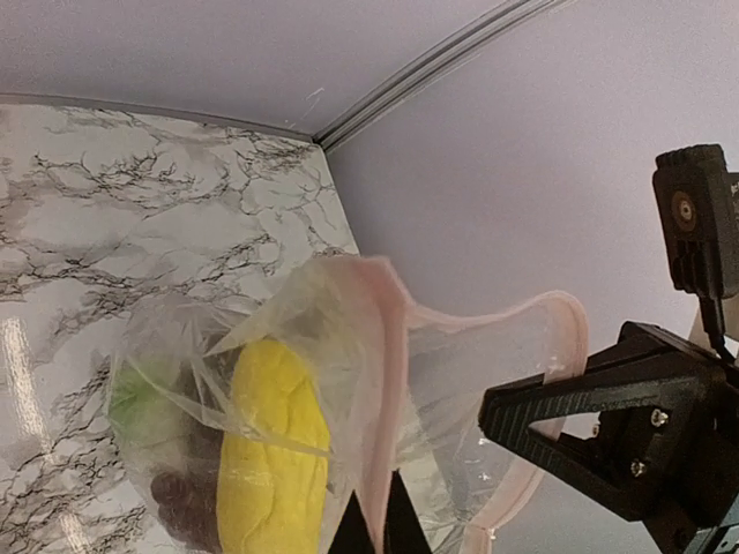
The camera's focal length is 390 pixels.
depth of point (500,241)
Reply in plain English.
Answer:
Maybe 54.3 cm.
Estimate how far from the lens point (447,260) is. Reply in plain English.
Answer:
I'd estimate 59.3 cm.
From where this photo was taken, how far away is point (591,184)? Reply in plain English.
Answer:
I'd say 45.8 cm.
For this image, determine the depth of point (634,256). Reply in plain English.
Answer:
About 43.7 cm.
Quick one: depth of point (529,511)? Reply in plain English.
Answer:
About 55.4 cm from the camera.
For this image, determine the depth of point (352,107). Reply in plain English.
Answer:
The camera is 62.4 cm from point (352,107).
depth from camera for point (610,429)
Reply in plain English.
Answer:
It's about 13.2 cm away.
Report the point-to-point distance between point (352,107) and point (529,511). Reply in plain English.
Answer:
About 75.8 cm, straight-line.
